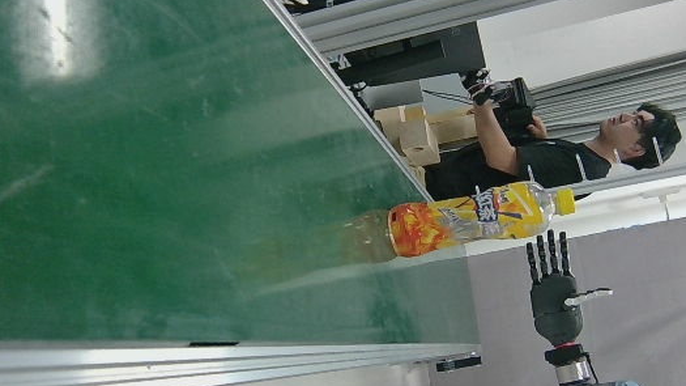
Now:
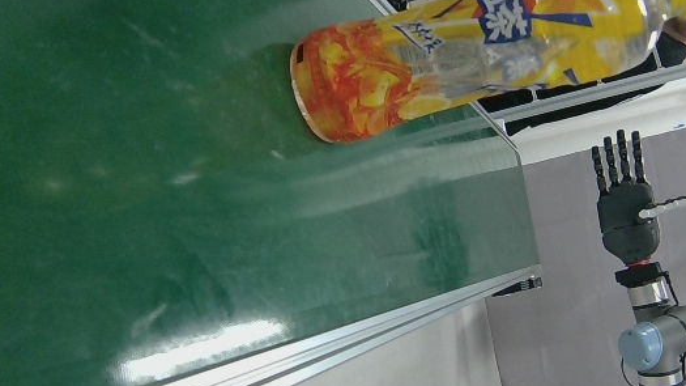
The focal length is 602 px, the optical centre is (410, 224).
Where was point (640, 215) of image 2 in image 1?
[566, 303]
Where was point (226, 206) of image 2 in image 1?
[302, 254]
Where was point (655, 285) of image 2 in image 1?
[578, 365]
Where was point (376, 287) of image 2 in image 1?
[368, 324]
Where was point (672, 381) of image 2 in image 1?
out of view
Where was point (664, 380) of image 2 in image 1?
out of view
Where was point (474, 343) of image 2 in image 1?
out of view
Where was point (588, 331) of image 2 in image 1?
out of view
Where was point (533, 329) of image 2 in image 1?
out of view
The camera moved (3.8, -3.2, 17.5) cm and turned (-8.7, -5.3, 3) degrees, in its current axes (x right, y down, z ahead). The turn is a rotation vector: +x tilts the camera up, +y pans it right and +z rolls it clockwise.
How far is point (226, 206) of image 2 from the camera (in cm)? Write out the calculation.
Same point in image 1: (302, 254)
Lens distortion: small
With the camera's turn undone = (302, 254) rotated by (8.7, 5.3, -3) degrees = (358, 167)
Parallax in x = 358 - 226 = 132 px
Pixels from centre = 358 - 410 = -52 px
Depth = (focal length * move right - pixels from centre * move ahead) / parallax = (602 * 3.8 - (-52) * 17.5) / 132 = (2287.6 - (-910)) / 132 = 3197.6 / 132 = 24.2 cm
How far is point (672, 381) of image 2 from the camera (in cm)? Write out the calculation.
Same point in image 1: out of view, so can't triangulate
Depth by eye ≈ 105.7 cm
